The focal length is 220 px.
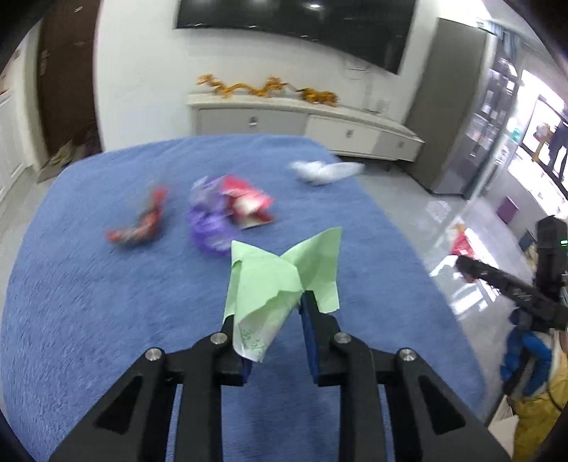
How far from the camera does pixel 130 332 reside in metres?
0.142

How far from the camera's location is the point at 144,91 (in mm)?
843

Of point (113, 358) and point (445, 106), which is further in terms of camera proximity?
point (445, 106)

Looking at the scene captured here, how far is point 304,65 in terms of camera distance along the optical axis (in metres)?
1.058

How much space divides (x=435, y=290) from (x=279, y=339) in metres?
0.217

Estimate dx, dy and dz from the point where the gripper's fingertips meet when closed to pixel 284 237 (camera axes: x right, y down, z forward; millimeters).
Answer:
(4, -37, 116)

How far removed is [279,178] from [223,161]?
10.0cm

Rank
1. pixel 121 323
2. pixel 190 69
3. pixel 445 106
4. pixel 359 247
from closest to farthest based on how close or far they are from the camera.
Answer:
pixel 121 323 < pixel 359 247 < pixel 190 69 < pixel 445 106

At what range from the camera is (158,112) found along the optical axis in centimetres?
98.0

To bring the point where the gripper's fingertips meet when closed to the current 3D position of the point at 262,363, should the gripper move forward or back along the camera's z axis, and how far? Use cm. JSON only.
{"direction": "forward", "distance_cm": 2.3}

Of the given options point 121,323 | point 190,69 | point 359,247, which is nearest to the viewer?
point 121,323

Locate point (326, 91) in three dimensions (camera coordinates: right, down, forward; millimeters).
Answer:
(298, -966, 1167)

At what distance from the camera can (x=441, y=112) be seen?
1.231 meters

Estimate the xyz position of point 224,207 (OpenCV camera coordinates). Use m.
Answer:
(-0.059, -0.034, 0.222)

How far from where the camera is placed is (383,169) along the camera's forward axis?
166.1cm

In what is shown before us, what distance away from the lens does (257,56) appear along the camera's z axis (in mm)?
936

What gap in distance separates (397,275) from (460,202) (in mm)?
2446

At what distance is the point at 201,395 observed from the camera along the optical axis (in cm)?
4.7

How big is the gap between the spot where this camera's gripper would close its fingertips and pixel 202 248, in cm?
11.9

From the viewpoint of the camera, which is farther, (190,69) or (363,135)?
(363,135)

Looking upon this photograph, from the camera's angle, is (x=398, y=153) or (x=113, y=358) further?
(x=398, y=153)

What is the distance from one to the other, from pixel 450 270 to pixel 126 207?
1.444 metres

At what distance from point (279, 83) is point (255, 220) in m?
1.168

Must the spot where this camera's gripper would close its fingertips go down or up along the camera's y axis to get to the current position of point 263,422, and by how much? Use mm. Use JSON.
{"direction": "down", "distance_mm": 101}

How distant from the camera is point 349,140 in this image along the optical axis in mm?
1294

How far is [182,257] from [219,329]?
84 millimetres

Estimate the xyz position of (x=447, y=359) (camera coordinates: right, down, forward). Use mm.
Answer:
(190, 137, 165)
